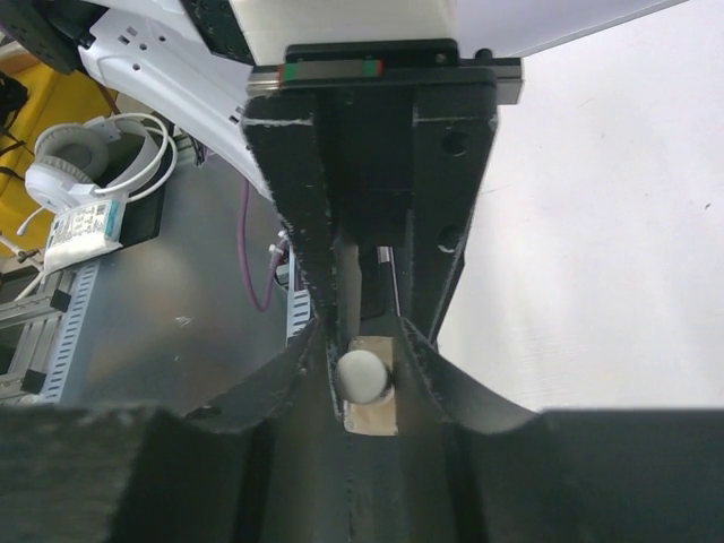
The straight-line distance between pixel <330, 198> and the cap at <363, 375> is 57 millimetres.
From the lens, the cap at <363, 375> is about 126 millimetres away.
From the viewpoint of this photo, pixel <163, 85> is 365 millimetres away.
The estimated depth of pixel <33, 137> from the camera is 2071 millimetres.
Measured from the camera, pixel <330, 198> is 144 millimetres away.
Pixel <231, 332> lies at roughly 530 millimetres from the camera.
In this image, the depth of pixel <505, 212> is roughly 480 millimetres.
